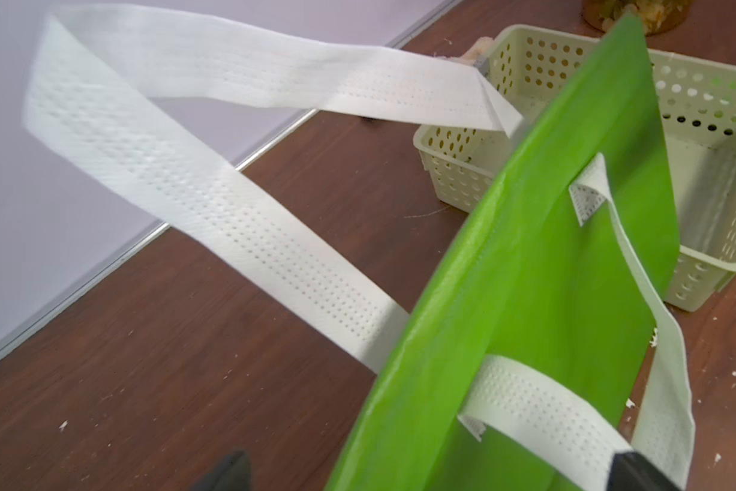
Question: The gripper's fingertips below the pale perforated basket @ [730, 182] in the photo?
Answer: yes

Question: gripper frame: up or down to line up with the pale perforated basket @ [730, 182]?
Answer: down

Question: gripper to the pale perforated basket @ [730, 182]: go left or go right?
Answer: right

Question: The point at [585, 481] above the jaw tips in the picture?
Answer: no

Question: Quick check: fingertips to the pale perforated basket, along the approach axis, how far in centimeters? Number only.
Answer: 31.2

